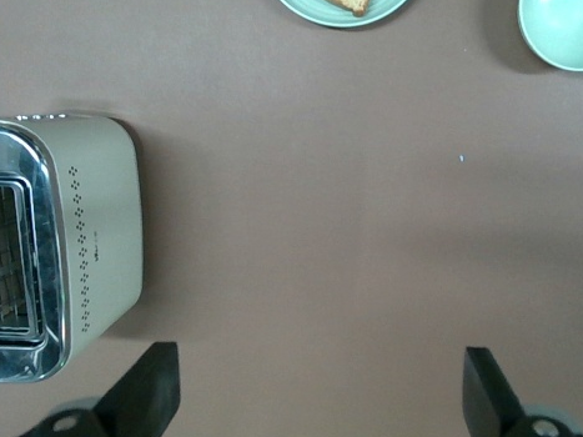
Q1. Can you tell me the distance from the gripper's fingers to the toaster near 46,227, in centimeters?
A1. About 37.7 cm from the toaster near 46,227.

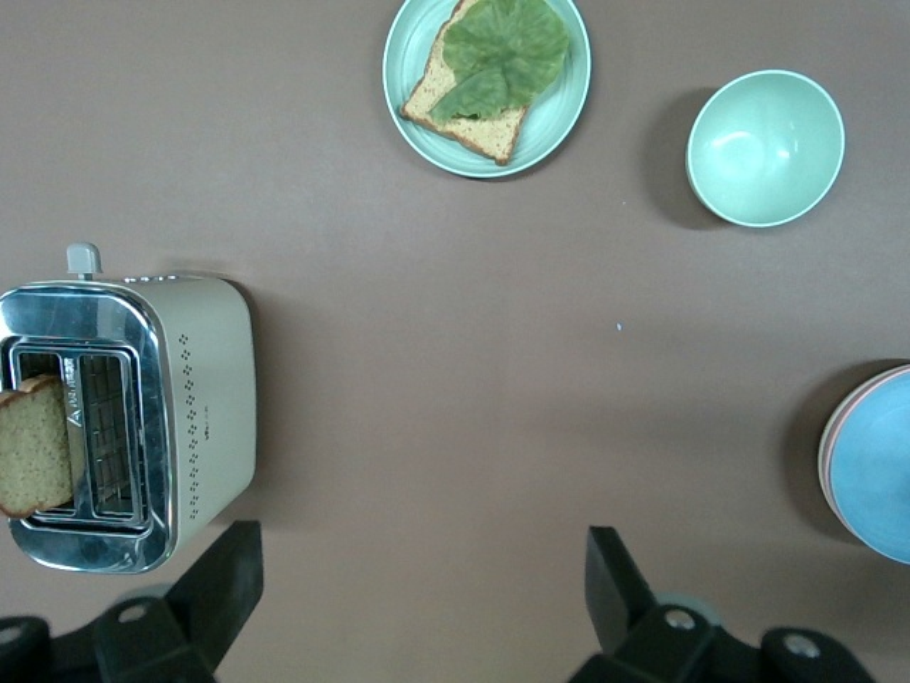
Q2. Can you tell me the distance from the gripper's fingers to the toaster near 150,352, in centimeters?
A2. About 36.5 cm from the toaster near 150,352.

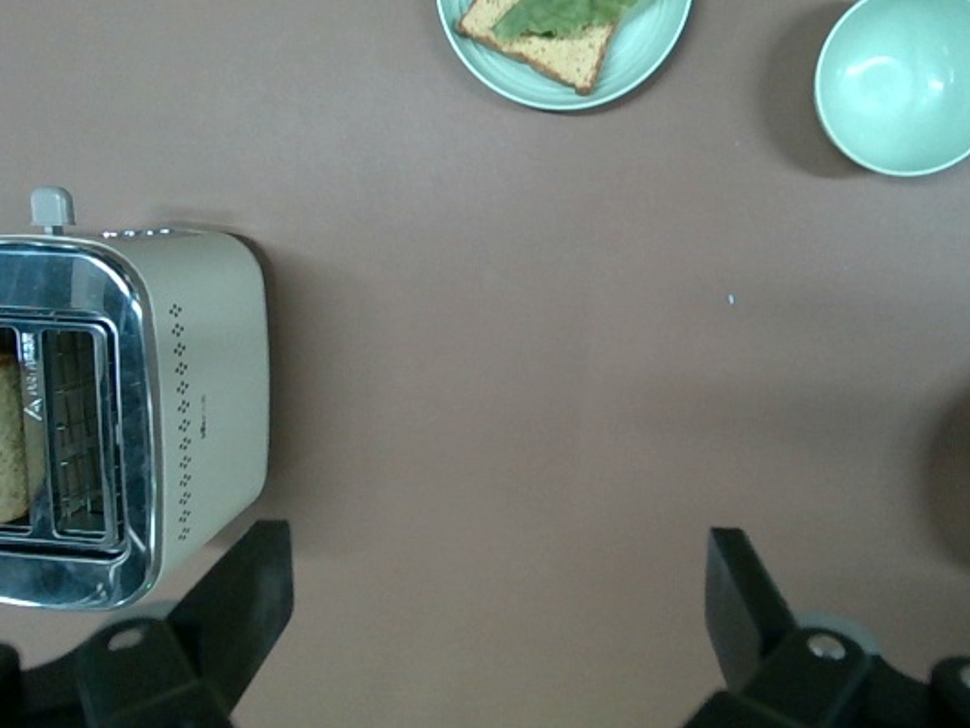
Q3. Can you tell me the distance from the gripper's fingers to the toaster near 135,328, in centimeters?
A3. About 37.3 cm from the toaster near 135,328.

